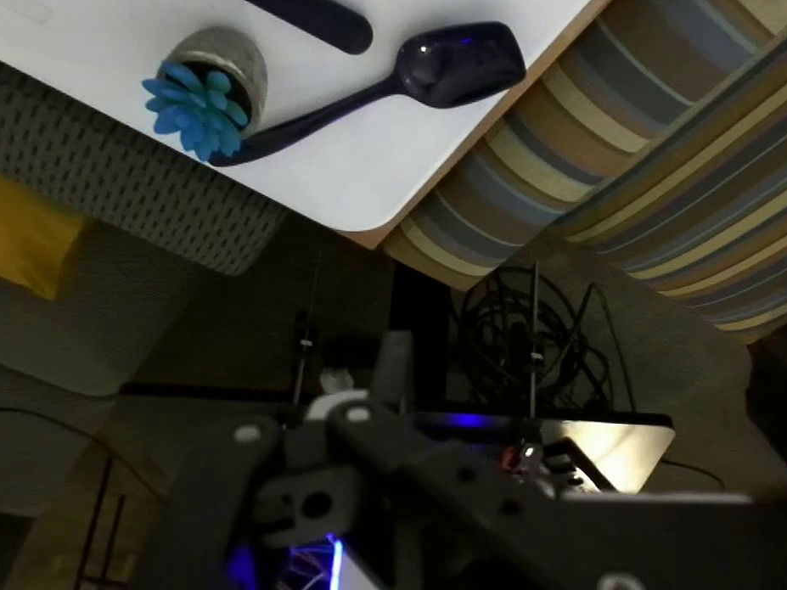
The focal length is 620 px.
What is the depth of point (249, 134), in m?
0.398
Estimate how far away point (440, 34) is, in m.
0.371
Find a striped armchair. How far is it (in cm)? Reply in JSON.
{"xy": [756, 141], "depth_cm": 71.8}
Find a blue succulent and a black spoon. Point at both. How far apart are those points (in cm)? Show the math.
Blue succulent: pixel (190, 104), depth ≈ 35.7 cm
Black spoon: pixel (458, 64), depth ≈ 37.8 cm
Offset across the image ≈ 15.6 cm
Depth offset = 37.8 - 35.7 = 2.1 cm
Total distance = √(offset across the image² + depth offset²) = √(15.6² + 2.1²) = 15.7 cm
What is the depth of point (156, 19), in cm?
38.8
